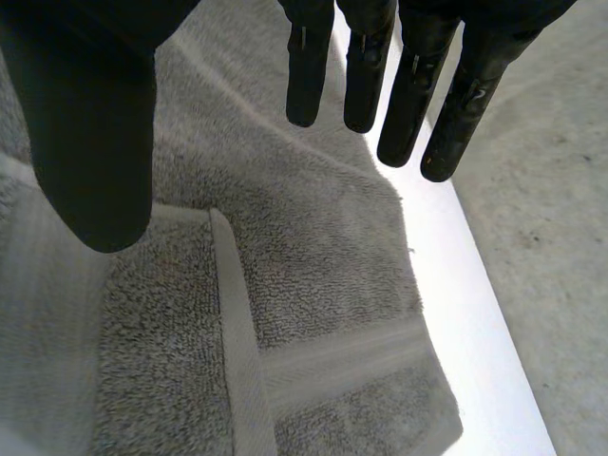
the point at (476, 327) depth from viewpoint ... 47.6 centimeters
camera range to the point at (503, 319) ... 52.5 centimeters
which nearer the point at (581, 265) or the point at (465, 190) ... The point at (581, 265)
the point at (546, 213) observed depth ... 50.2 centimeters
estimated depth of the point at (588, 122) ... 47.6 centimeters
